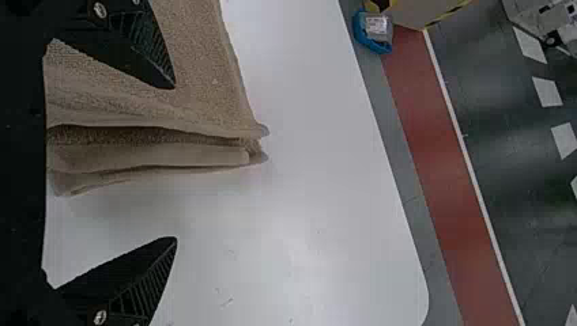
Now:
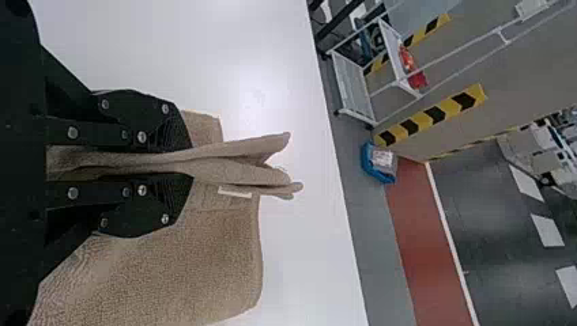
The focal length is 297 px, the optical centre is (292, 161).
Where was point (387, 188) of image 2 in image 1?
[383, 58]
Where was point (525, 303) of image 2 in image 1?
[519, 158]
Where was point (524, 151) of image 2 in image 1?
[530, 8]
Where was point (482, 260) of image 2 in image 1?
[480, 124]
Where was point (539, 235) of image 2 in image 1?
[538, 96]
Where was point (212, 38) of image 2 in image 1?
out of view
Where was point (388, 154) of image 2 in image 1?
[382, 19]
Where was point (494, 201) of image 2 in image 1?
[495, 66]
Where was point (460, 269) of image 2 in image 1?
[460, 133]
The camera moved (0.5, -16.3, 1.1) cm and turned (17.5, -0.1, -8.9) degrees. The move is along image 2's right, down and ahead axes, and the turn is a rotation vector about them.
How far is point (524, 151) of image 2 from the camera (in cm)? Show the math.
Same point in image 1: (530, 8)
Lens distortion: small
Corrected for the turn = (530, 8) rotated by (-17.5, 0.1, 8.9) degrees = (524, 144)
Parallax in y = 144 − 151 = -7 px, too small to triangulate
Estimated depth ≈ 568.7 cm
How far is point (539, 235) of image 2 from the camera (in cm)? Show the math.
Same point in image 1: (538, 96)
Lens distortion: small
Corrected for the turn = (538, 96) rotated by (-17.5, 0.1, 8.9) degrees = (539, 226)
Parallax in y = 226 − 235 = -9 px, too small to triangulate
Estimated depth ≈ 498.8 cm
